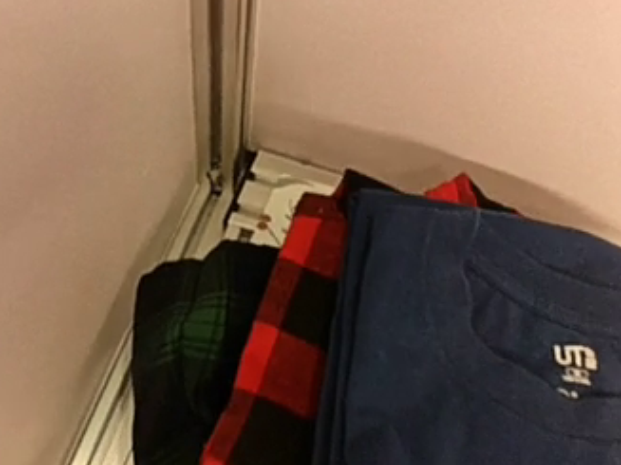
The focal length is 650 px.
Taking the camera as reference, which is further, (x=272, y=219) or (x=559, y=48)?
(x=272, y=219)

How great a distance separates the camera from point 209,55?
0.380 metres

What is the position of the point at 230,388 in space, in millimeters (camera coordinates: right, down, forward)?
(-37, 74, 300)

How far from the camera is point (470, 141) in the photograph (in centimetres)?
40.6

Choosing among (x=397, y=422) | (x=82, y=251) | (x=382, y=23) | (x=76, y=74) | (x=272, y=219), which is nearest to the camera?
(x=76, y=74)

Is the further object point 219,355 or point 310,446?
point 219,355

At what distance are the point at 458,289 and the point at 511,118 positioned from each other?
133mm

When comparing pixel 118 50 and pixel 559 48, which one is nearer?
pixel 118 50

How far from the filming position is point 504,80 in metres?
0.357

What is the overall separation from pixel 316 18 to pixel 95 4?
15.6cm

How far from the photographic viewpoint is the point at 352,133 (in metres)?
0.433

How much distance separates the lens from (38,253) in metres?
0.254

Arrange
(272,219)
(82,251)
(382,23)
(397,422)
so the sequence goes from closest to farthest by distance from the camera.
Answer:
(397,422)
(82,251)
(382,23)
(272,219)

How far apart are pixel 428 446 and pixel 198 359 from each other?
0.120m

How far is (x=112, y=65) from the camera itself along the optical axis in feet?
0.892

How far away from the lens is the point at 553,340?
0.301 metres

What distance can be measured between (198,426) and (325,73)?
225mm

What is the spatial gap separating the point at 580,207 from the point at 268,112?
0.742 feet

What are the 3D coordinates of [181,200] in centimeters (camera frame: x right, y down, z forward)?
(-8.9, -2.2, 43.9)

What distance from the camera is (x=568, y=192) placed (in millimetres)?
416

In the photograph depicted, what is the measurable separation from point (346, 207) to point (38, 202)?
15.6cm

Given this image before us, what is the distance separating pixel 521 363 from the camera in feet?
0.961

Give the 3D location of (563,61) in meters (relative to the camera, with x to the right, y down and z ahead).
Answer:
(0.141, -0.093, 0.333)
